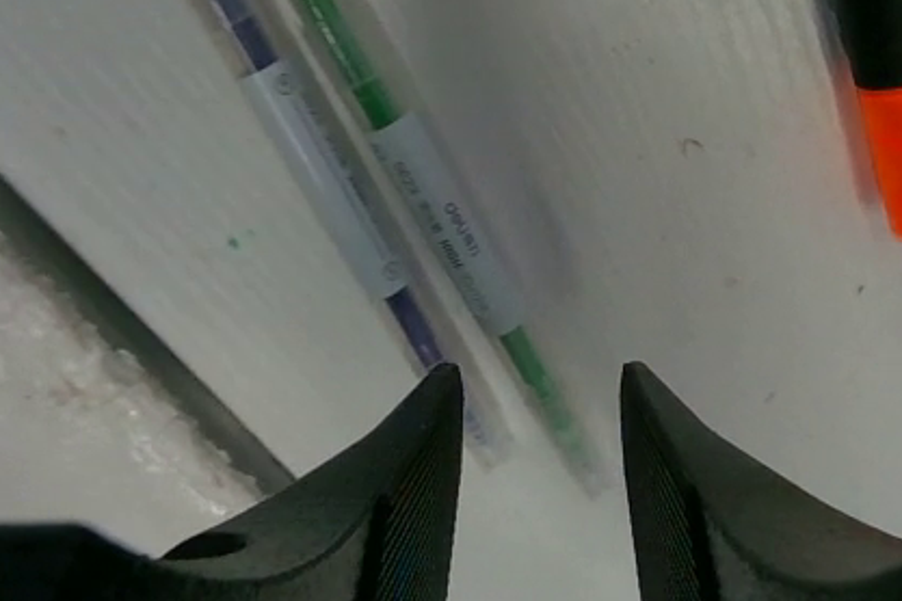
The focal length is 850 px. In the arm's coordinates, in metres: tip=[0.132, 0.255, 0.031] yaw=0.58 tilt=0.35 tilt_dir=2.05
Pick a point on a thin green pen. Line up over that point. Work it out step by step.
Thin green pen: at (407, 167)
Spot straight below the gripper: (538, 277)
Error right in the image ≈ -0.023 m
Error up in the image ≈ 0.027 m
Image right, in the arm's axes = (cos(yaw), sin(yaw)) = (cos(0.58), sin(0.58)) = (0.836, 0.548)
Image up, in the arm's axes = (-sin(yaw), cos(yaw)) = (-0.548, 0.836)
Move = error right * image right + error up * image up = -0.023 * (0.836, 0.548) + 0.027 * (-0.548, 0.836) = (-0.034, 0.010) m
Target = tip + move = (0.132, 0.255) + (-0.034, 0.010) = (0.098, 0.265) m
Distance to move = sqrt((-0.034)^2 + 0.010^2) = 0.035 m
Lined up to begin with (within 0.02 m)? 0.035 >= 0.02, so no
